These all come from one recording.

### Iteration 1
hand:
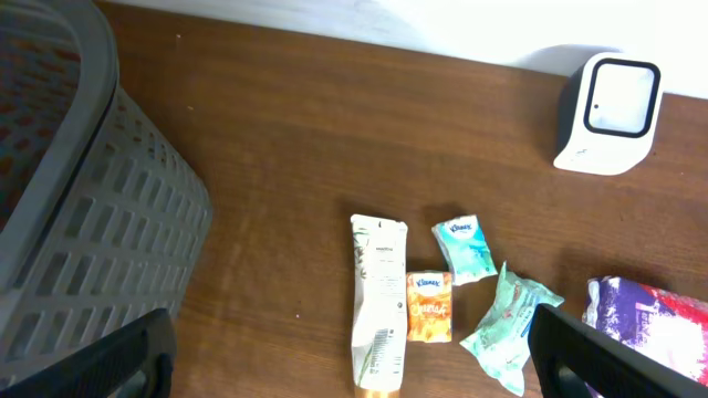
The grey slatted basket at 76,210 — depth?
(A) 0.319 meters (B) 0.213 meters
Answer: (B)
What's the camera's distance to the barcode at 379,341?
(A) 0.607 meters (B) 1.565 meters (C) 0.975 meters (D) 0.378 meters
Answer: (D)
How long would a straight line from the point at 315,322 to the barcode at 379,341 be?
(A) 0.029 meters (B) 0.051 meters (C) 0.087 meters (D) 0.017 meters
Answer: (C)

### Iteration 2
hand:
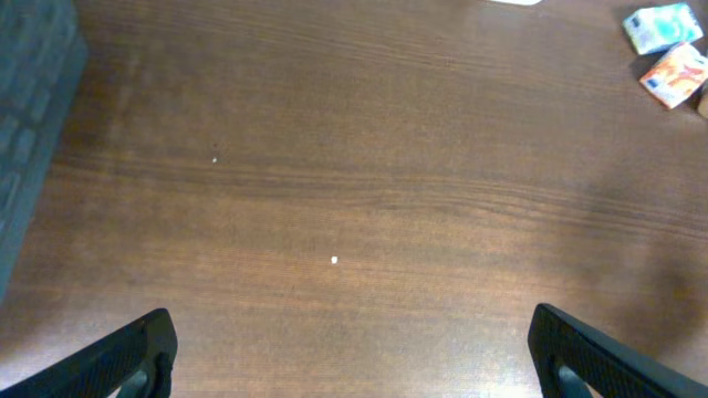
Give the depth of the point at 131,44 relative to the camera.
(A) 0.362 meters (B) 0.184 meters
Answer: (A)
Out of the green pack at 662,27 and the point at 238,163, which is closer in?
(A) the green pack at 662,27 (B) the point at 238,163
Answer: (B)
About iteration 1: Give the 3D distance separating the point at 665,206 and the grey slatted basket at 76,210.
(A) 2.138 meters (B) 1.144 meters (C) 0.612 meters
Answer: (C)
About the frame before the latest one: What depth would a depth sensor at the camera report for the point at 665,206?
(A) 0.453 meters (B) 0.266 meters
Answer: (A)
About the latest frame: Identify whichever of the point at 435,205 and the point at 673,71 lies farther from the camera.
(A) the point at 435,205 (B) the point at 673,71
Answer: (B)
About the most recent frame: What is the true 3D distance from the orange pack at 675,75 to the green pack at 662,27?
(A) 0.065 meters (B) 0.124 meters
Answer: (A)
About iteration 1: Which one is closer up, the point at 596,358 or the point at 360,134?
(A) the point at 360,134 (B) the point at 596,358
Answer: (B)
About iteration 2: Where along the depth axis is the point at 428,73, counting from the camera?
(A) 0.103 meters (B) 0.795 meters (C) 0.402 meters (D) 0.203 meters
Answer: (C)
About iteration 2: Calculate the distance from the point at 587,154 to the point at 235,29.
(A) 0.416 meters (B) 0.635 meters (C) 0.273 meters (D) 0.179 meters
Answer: (A)
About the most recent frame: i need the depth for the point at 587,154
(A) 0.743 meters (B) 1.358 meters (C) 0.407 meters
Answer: (C)
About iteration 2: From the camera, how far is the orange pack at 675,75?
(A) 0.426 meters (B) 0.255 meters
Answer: (A)
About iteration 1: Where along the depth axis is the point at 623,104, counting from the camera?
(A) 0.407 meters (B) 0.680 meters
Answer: (A)
